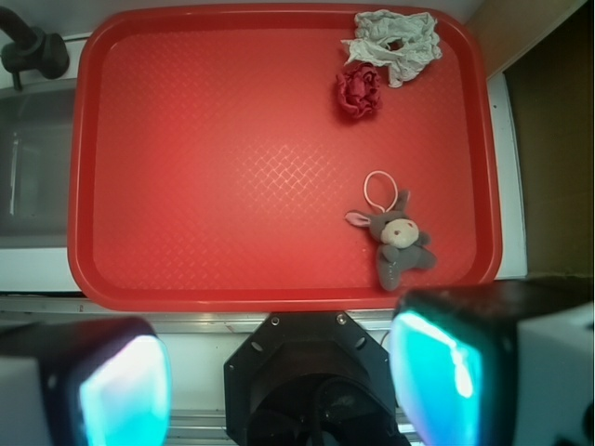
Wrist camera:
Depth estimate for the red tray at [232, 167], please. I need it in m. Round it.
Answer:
The depth is 0.29 m.
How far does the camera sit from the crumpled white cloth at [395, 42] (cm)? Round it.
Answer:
It's 29 cm away.
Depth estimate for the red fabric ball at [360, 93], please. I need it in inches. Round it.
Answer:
Somewhere near 10 in.
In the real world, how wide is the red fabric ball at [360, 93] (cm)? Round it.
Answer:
Probably around 4 cm.
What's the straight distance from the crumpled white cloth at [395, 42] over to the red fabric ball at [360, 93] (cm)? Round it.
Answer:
I'd say 8 cm.
